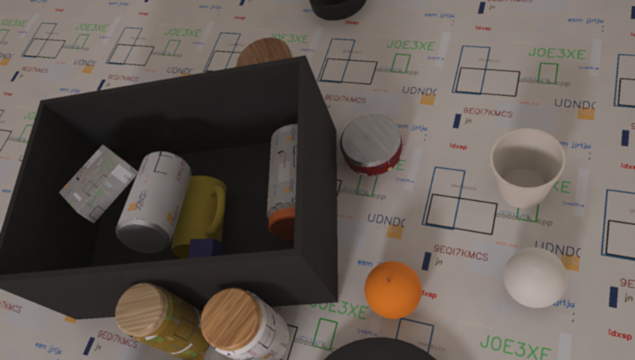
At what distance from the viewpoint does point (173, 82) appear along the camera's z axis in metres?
0.720

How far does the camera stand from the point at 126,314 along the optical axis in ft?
2.011

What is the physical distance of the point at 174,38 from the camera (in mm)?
1012

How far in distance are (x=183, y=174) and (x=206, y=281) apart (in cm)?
16.2

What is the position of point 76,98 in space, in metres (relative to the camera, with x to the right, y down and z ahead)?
(-0.326, -0.110, 0.751)

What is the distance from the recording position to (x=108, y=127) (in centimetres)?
81.3

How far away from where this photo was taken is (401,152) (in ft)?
2.527

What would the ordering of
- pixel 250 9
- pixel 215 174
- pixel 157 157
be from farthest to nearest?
pixel 250 9 → pixel 215 174 → pixel 157 157

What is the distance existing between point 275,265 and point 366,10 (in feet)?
1.703

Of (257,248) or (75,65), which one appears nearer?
(257,248)

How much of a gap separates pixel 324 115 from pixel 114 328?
0.409 metres

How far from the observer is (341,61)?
2.910ft

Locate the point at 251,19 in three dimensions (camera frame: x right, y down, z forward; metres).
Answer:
(-0.117, -0.283, 0.984)

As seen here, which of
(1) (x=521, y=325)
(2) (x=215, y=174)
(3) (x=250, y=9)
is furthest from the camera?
(3) (x=250, y=9)

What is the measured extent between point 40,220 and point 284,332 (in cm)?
35.4

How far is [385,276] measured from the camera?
2.098ft

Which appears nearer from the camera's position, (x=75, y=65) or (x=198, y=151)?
(x=198, y=151)

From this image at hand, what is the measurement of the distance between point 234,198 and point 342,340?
0.263m

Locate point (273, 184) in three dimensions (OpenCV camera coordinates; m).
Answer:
(-0.057, 0.006, 0.719)

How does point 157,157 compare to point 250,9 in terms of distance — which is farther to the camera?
point 250,9

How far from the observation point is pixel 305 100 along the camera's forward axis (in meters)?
0.652

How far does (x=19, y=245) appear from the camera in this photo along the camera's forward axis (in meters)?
0.691

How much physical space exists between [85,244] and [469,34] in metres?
0.653
